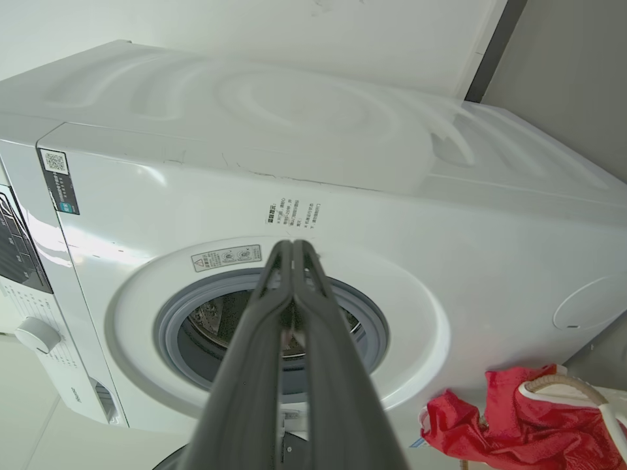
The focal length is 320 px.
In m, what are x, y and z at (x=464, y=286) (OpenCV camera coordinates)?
(0.173, 0.059, 0.386)

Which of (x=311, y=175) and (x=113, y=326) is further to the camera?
(x=113, y=326)

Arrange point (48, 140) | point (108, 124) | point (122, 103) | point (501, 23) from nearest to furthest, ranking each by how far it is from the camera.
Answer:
point (48, 140) < point (108, 124) < point (122, 103) < point (501, 23)

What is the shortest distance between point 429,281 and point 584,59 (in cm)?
54.1

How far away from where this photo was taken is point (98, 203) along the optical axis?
0.940 ft

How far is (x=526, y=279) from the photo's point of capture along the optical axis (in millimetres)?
389

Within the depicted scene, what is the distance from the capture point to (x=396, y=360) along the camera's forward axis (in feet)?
1.711

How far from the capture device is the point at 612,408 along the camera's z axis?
341 mm

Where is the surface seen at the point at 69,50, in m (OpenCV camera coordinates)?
(-0.570, -0.433, 0.689)

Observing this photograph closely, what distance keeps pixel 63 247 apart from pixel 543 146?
2.348 ft

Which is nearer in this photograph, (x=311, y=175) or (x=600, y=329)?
(x=311, y=175)

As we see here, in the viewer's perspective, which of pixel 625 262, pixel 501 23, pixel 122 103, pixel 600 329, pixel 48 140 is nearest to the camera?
pixel 48 140

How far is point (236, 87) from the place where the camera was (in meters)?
0.482

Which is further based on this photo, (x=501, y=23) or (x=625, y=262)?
(x=501, y=23)

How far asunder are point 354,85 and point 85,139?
54.4 cm

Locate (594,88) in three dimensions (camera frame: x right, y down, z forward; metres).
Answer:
(0.474, -0.248, 0.558)

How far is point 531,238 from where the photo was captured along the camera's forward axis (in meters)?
0.349

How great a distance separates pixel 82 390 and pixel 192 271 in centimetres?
36.6

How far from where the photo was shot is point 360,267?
0.385 meters

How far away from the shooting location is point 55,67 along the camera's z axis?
1.255ft

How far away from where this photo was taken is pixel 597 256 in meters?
0.375

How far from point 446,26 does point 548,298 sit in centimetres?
65.1

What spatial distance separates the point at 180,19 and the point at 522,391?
93.9cm
